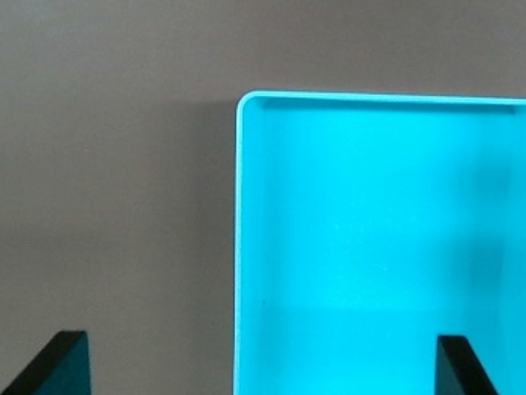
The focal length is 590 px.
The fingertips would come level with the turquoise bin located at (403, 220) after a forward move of 35.6 centimetres.
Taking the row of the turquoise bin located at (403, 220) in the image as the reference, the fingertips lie below it.
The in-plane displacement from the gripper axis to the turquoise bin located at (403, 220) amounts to 10.0 centimetres to the right and 6.1 centimetres down.
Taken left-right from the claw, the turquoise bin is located 10.0 centimetres to the right.
